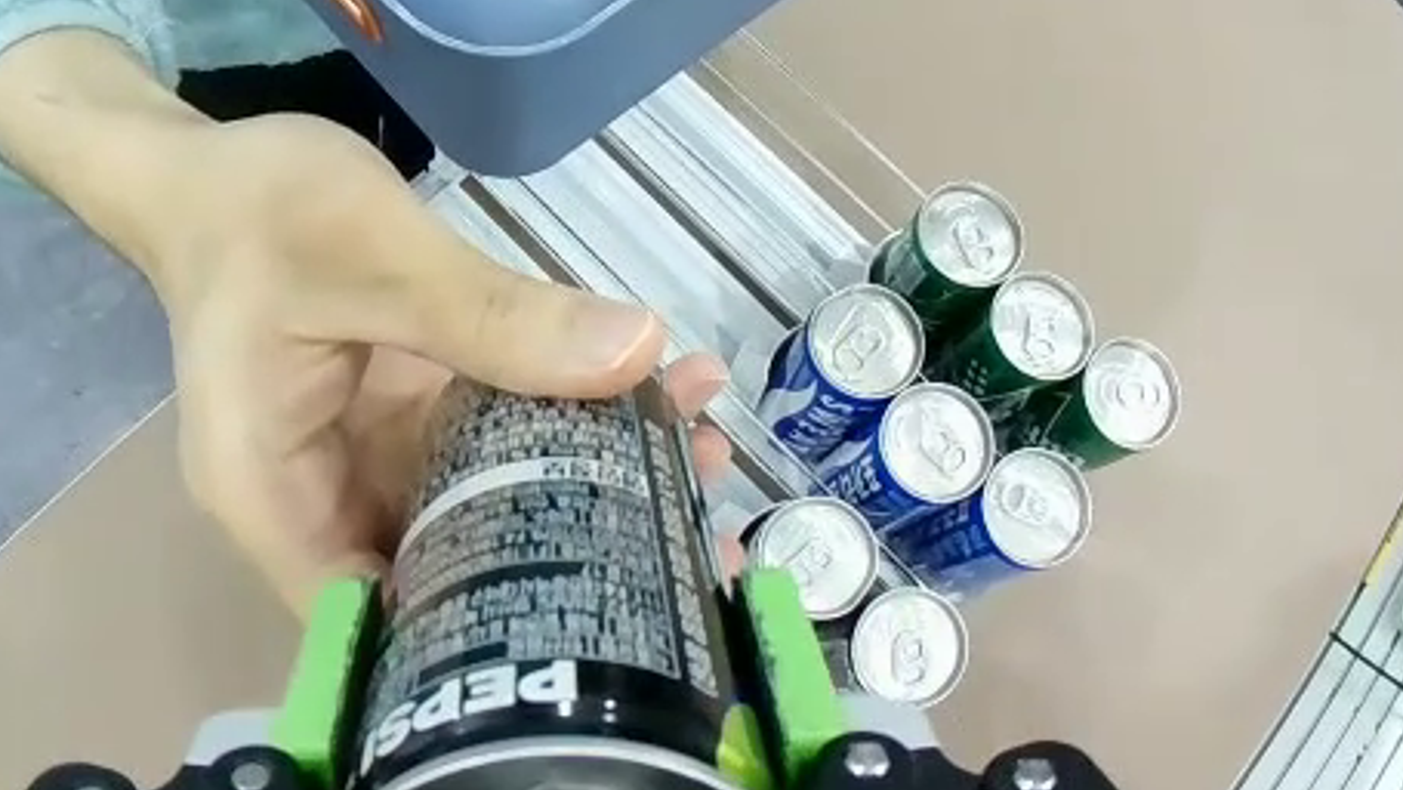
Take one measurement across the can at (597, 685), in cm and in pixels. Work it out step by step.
Physical span ≈ 4.1 cm
Endpoints: (362, 692), (735, 681)
Apparent span = √((735 − 362)² + (692 − 681)²) = 373 px
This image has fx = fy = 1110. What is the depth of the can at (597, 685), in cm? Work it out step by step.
Depth = focal length × physical span ÷ apparent span = 1110 × 4.1 ÷ 373 = 12.2 cm
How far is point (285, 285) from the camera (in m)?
0.197
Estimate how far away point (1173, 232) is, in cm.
64.1
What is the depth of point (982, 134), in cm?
65.8
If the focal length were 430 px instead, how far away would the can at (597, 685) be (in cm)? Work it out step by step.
Depth = focal length × physical span ÷ apparent span = 430 × 4.1 ÷ 373 = 4.7 cm
